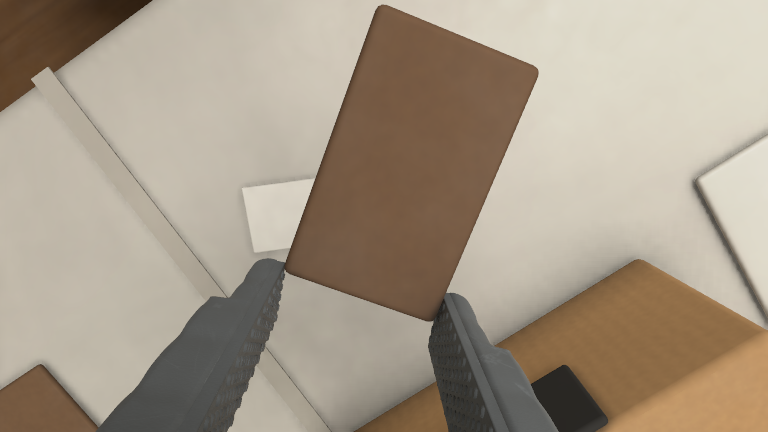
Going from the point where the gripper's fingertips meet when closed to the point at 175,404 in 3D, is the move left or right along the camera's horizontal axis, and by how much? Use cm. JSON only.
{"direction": "left", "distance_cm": 3.0}

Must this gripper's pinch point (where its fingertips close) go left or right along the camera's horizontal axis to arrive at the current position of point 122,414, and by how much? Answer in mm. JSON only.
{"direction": "left", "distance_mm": 38}

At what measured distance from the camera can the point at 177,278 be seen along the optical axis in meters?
0.396

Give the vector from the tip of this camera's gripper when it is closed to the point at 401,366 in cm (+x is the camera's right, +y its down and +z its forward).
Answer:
(2.4, 8.5, 21.1)

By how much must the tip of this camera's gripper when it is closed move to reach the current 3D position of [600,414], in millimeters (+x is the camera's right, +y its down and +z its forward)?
(125, 71, 73)

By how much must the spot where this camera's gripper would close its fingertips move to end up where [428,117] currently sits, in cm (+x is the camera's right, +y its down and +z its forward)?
(2.5, -6.9, -2.5)

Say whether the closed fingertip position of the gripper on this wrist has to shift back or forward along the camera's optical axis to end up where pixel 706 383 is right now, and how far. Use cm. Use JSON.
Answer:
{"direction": "forward", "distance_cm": 6.6}

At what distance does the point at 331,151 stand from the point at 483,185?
5.5 cm

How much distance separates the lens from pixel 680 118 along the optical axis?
382 millimetres

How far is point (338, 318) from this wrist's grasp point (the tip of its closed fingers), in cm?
20.8

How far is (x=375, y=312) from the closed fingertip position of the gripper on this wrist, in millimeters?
205

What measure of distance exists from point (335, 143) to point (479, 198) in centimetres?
5.4

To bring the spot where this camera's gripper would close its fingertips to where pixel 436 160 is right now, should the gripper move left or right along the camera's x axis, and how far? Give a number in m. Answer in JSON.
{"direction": "right", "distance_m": 0.028}

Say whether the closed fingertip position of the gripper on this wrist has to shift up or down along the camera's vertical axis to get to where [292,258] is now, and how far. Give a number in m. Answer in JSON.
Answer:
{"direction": "up", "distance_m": 0.020}

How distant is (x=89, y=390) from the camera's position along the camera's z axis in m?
0.413

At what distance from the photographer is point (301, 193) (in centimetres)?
38.2

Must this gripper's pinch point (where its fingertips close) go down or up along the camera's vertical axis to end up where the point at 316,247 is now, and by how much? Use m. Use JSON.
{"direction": "up", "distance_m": 0.024}

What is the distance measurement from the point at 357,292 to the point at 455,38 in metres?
0.095

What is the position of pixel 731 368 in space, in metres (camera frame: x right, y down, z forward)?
(0.179, 0.078, 0.269)

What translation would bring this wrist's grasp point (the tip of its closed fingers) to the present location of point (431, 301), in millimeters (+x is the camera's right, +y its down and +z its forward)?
(28, -3, -11)
